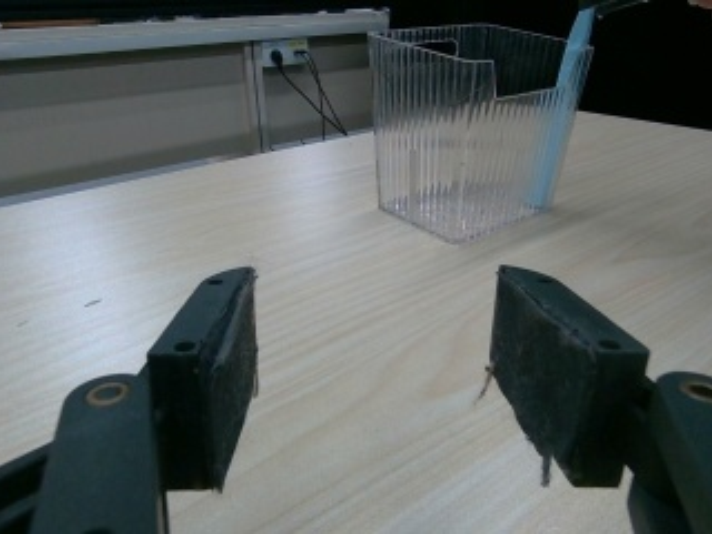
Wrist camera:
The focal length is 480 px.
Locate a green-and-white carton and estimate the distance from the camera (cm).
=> I can't tell, because I don't see any green-and-white carton.
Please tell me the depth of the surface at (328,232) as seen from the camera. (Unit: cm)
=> Relative to the camera, the surface at (328,232) sits at a depth of 31.7 cm.
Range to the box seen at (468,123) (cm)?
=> From the look of it, the box seen at (468,123) is 25.9 cm from the camera.
